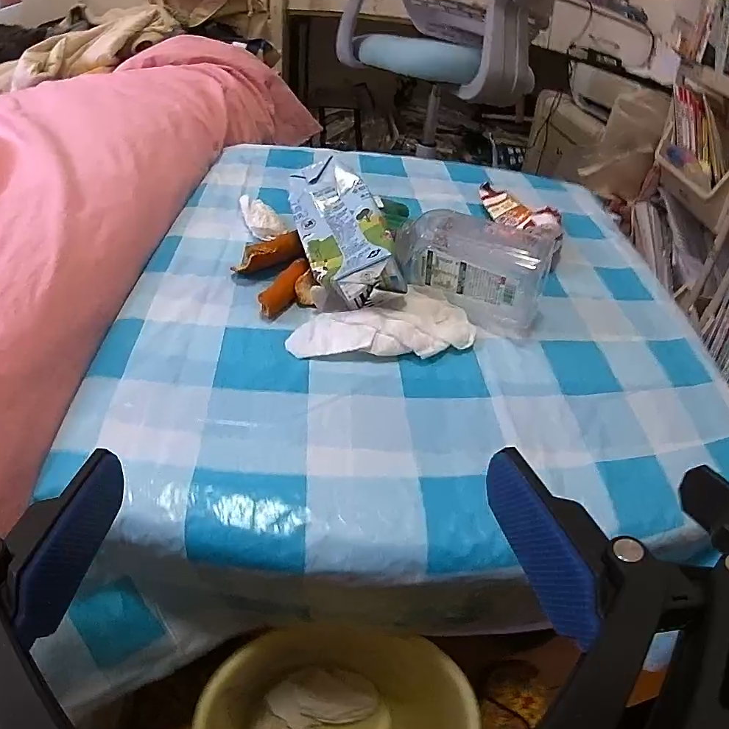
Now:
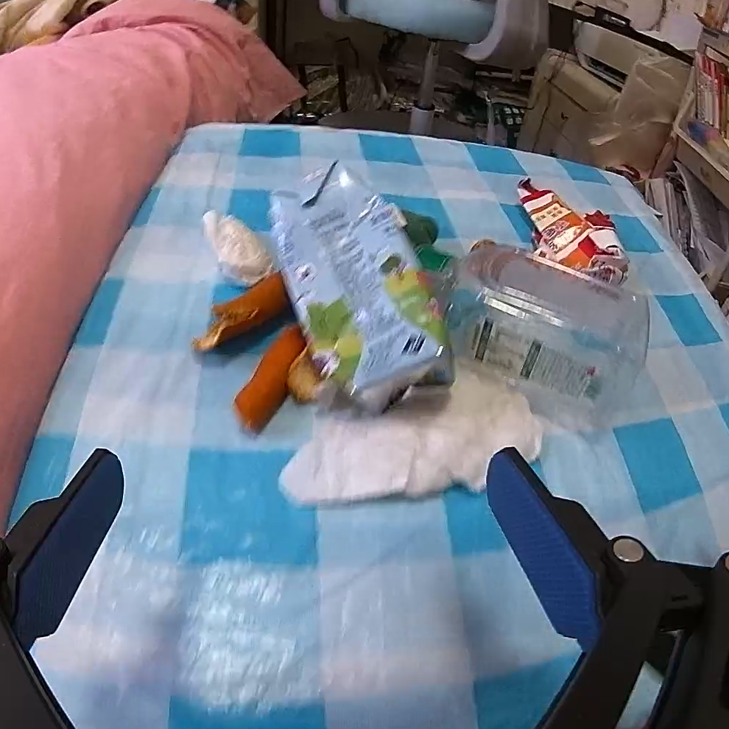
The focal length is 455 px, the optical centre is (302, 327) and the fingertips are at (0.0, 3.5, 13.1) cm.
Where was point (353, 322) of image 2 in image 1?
[338, 249]
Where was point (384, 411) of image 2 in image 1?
[358, 308]
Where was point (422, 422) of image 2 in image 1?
[384, 314]
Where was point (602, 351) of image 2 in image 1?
[509, 264]
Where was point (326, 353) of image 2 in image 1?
[319, 268]
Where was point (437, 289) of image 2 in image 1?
[398, 236]
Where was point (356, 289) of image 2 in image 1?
[341, 230]
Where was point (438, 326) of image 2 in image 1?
[390, 244]
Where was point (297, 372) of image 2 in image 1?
[302, 283]
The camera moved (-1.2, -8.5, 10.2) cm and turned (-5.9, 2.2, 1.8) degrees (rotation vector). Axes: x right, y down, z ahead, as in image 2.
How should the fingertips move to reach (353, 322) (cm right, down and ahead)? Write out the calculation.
In image 1: (338, 249)
Lens distortion: small
With the camera's turn undone = (338, 249) rotated by (5.9, -2.2, -1.8) degrees = (318, 199)
Disparity in y = 199 - 322 = -123 px
Pixels from centre = 199 - 327 = -128 px
Depth = (focal length * move down - pixels from centre * move ahead) / disparity = (455 * (-8.5) - (-128) * 10.2) / (-123) = (-3867.5 - (-1305.6)) / (-123) = -2561.9 / (-123) = 20.8 cm
Right of the camera = (x - centre x) * depth / focal length = (353 - 302) * 20.8 / 455 = 2.3 cm
Down from the camera = (y - centre y) * depth / focal length = (322 - 327) * 20.8 / 455 = -0.2 cm
Offset = (right, down, depth) - fingertips = (2.3, -0.2, 20.8) - (0.0, 3.5, 13.1) = (2.3, -3.7, 7.7) cm
Between the fingers? no
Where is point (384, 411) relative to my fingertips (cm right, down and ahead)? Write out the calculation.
In image 1: (358, 308)
Lens distortion: small
With the camera's turn undone = (358, 308) rotated by (5.9, -2.2, -1.8) degrees = (339, 259)
Disparity in y = 259 - 411 = -152 px
Pixels from centre = 259 - 327 = -68 px
Depth = (focal length * move down - pixels from centre * move ahead) / disparity = (455 * (-8.5) - (-68) * 10.2) / (-152) = (-3867.5 - (-693.6)) / (-152) = -3173.9 / (-152) = 20.9 cm
Right of the camera = (x - centre x) * depth / focal length = (384 - 302) * 20.9 / 455 = 3.8 cm
Down from the camera = (y - centre y) * depth / focal length = (411 - 327) * 20.9 / 455 = 3.9 cm
Offset = (right, down, depth) - fingertips = (3.8, 3.9, 20.9) - (0.0, 3.5, 13.1) = (3.8, 0.4, 7.8) cm
Between the fingers? no
